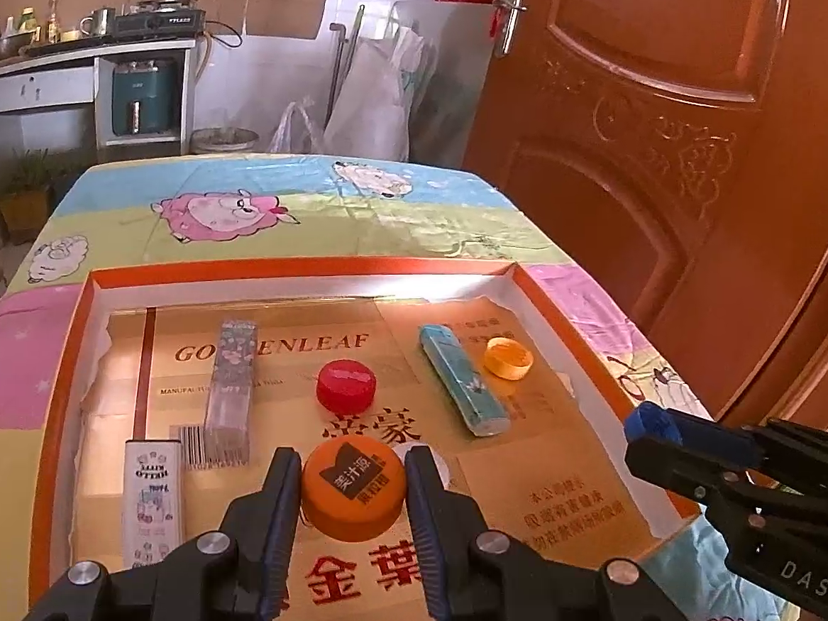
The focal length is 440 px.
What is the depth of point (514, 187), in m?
0.858
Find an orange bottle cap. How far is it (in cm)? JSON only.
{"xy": [352, 487], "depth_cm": 11.4}
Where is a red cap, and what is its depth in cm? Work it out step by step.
Pixel: (345, 384)
Opposite edges: (316, 387), (375, 387)
Size in the image = 375 - 316 = 59 px
Actual size: about 3.0 cm
Distance from the camera = focal length * actual size / size in the image = 440 * 3.0 / 59 = 22.4 cm
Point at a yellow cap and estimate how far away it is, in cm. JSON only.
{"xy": [506, 358], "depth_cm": 25.7}
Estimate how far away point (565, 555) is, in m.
0.176
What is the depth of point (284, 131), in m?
1.118
